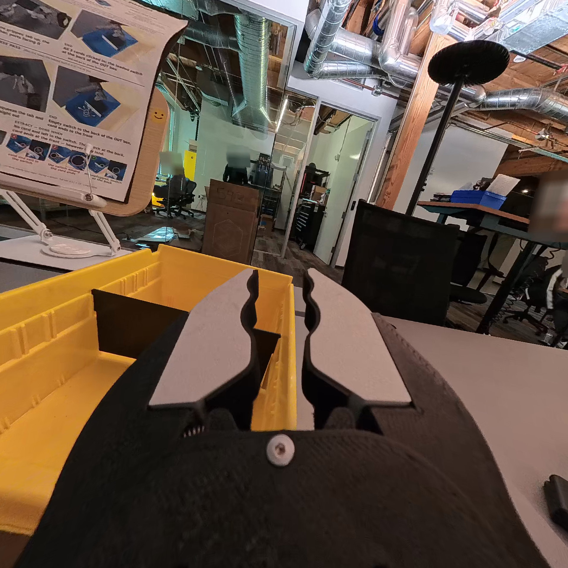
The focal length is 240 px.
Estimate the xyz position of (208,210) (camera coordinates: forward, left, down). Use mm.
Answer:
(2682, 851, -827)

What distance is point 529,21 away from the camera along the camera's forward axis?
181.2cm

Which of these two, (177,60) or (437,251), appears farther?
(177,60)

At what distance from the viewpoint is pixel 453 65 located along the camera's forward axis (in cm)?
141.0

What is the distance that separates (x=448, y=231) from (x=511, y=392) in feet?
2.03

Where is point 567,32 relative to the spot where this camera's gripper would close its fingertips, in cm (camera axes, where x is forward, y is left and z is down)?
(167.6, -216.7, -191.9)

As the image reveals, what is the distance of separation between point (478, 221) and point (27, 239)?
247.1 cm

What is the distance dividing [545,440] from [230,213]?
9.018 feet

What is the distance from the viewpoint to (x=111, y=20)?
1.354ft

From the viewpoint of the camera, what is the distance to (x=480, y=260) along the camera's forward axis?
2.51 metres

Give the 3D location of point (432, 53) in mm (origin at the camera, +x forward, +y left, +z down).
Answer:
(2308, -1437, -2236)

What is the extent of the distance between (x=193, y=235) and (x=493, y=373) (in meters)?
3.35

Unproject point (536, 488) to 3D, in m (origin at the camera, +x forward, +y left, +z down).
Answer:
(0.279, -0.295, 0.240)

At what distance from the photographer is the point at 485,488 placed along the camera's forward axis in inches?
1.89

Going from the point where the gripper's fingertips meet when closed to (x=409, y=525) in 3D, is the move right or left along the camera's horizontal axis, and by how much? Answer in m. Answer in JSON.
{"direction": "right", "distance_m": 0.023}

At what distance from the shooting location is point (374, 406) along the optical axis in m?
0.06

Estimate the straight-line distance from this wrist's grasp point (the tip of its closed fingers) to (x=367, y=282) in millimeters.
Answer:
743

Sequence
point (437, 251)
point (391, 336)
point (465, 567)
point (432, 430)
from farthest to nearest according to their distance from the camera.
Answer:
point (437, 251) → point (391, 336) → point (432, 430) → point (465, 567)

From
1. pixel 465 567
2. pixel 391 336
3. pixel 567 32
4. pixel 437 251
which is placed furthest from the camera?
pixel 567 32

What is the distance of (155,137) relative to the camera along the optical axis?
16.25 inches

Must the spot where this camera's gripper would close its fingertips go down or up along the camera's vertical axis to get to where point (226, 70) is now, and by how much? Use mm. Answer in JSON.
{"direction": "up", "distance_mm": 3822}

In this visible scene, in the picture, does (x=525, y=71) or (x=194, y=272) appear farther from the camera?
(x=525, y=71)

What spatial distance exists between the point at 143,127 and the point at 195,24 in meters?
4.44

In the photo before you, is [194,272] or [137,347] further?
[194,272]

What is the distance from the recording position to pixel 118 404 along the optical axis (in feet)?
0.20

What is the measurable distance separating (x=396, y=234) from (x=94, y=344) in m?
0.88

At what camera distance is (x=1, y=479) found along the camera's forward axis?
11.5 centimetres
